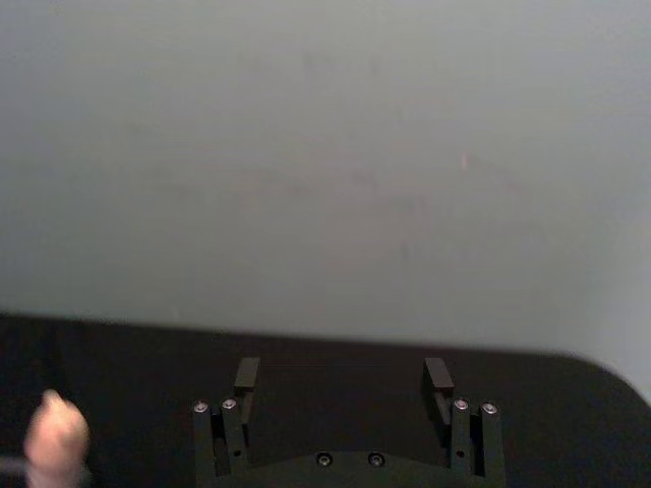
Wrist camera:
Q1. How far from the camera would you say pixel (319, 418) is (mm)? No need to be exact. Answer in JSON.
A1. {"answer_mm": 341}

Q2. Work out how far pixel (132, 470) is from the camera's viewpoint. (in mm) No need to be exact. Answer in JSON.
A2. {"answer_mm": 295}

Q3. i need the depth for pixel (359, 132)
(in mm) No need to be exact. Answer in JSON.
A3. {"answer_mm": 368}

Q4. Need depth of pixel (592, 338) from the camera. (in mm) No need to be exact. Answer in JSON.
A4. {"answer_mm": 440}

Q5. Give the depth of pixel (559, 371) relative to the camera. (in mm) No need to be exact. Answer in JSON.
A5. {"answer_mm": 402}

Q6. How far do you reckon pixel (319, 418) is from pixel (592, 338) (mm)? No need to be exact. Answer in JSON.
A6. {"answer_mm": 320}

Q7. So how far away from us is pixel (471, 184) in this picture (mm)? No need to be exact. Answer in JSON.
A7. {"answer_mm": 380}

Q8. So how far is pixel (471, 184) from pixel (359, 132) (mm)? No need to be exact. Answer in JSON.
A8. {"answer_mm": 118}

